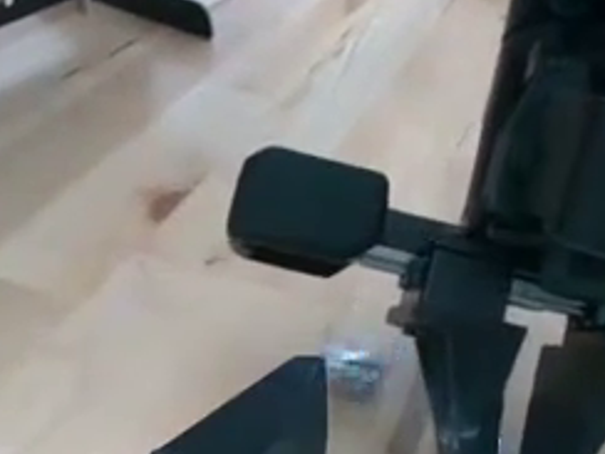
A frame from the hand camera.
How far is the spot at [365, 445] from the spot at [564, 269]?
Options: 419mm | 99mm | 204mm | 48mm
99mm
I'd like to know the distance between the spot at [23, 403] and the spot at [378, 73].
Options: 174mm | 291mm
291mm
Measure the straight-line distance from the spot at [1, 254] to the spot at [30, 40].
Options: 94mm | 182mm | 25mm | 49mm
182mm
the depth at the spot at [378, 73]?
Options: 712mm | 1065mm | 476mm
476mm
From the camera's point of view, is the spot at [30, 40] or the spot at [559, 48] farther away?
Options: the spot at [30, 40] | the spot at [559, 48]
the spot at [30, 40]
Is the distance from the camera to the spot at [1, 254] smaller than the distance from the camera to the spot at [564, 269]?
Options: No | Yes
No
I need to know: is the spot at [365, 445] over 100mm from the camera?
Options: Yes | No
Yes
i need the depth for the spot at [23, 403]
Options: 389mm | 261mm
261mm
